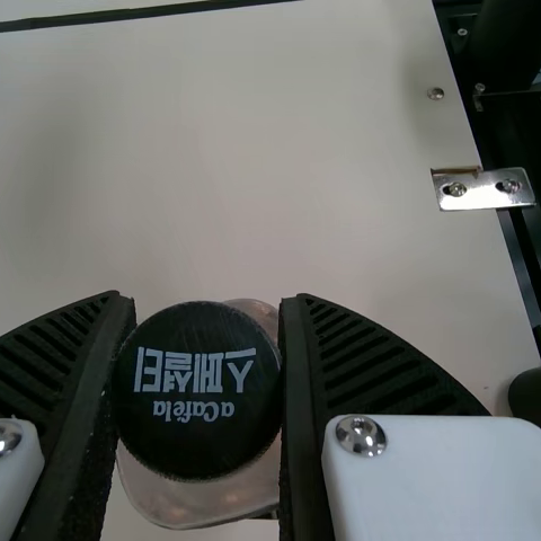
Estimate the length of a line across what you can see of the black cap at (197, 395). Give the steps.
Physical span ≈ 3.8 cm
Opposite edges: (197, 302), (197, 478)
Apparent span = 478 - 302 = 176 px
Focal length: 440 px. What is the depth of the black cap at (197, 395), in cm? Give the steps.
Depth = focal length × physical span / apparent span = 440 × 3.8 / 176 = 9.5 cm
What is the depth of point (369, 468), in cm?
6.3
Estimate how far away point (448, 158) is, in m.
0.341
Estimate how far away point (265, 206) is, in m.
0.338
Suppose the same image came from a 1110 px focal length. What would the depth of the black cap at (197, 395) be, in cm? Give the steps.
Depth = focal length × physical span / apparent span = 1110 × 3.8 / 176 = 24.0 cm
